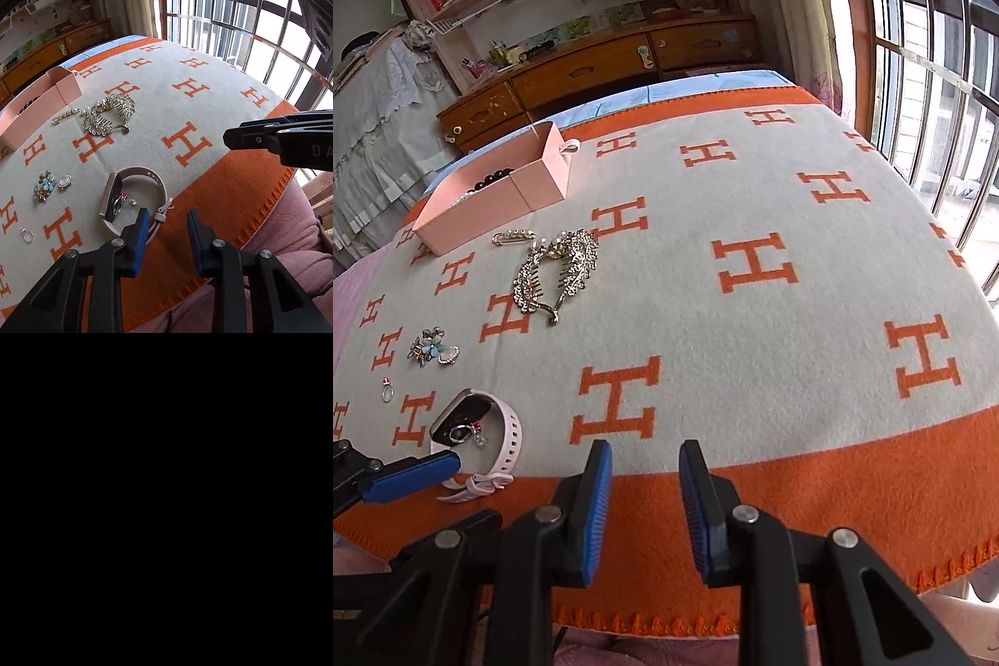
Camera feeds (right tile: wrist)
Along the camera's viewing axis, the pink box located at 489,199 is 27.0 cm out.
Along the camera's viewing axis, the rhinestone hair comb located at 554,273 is 23.4 cm out.
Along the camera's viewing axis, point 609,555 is 12.9 cm out.
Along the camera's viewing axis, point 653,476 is 14.6 cm out.
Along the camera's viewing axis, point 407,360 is 23.4 cm out.
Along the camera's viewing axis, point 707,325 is 18.3 cm out.
